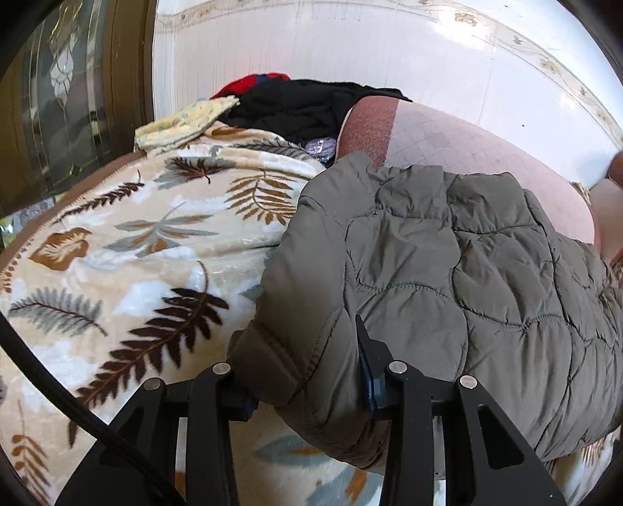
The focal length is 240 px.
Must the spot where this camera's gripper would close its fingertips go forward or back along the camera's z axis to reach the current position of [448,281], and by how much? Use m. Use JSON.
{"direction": "forward", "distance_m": 0.025}

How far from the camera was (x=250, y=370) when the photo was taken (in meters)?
0.077

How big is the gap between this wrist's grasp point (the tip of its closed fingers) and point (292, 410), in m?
0.056

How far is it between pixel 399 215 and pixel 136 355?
26.4 centimetres

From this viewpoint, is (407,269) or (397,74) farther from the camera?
(397,74)

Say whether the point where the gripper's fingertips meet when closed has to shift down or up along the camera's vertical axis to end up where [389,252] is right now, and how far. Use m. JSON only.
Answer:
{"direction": "up", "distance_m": 0.040}

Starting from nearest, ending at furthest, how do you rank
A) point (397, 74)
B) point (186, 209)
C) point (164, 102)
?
point (186, 209) < point (397, 74) < point (164, 102)

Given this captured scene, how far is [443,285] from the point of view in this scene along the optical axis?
0.504 feet

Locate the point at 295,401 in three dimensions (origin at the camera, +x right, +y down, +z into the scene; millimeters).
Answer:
(-5, 53, 79)

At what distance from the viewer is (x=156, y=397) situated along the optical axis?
5.4 centimetres

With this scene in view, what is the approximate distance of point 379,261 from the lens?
0.167m

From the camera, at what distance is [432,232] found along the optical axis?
18.4cm

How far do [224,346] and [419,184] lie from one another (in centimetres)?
23.2

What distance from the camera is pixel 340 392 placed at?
0.078m

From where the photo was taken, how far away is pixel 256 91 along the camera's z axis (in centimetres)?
52.8

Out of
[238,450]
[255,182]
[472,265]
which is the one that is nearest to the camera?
[238,450]

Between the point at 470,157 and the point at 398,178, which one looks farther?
the point at 470,157

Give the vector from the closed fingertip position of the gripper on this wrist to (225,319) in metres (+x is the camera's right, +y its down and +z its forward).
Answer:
(-0.078, 0.021, 0.079)

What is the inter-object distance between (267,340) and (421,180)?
206 millimetres

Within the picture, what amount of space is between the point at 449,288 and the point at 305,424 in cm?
13.3

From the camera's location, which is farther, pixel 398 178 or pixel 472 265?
pixel 398 178

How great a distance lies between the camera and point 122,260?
22.9cm

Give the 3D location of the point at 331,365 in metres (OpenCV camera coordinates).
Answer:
(0.008, 0.038, 0.080)

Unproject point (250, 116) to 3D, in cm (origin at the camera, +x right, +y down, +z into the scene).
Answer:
(-15.3, -36.9, 52.4)

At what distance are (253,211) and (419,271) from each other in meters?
0.258

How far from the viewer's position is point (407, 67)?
47.2cm

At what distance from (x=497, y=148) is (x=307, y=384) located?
1.848ft
